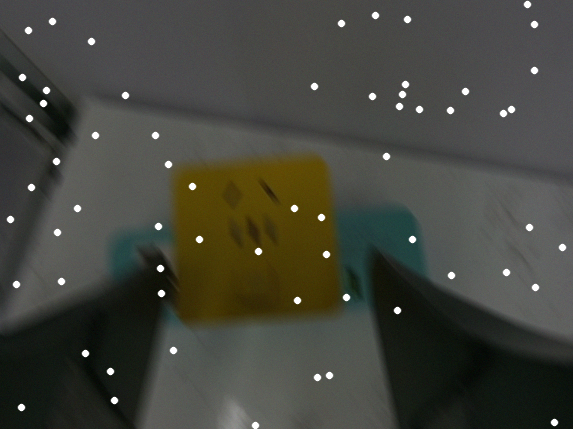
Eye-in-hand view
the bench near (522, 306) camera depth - 22.9 cm
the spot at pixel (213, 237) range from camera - 15.1 cm
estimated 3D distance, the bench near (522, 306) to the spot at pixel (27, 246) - 30.3 cm
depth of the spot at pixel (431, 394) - 9.4 cm
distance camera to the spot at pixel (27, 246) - 26.6 cm
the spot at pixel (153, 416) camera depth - 21.7 cm
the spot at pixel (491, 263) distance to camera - 23.6 cm
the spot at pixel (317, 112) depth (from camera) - 23.8 cm
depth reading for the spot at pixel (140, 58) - 22.3 cm
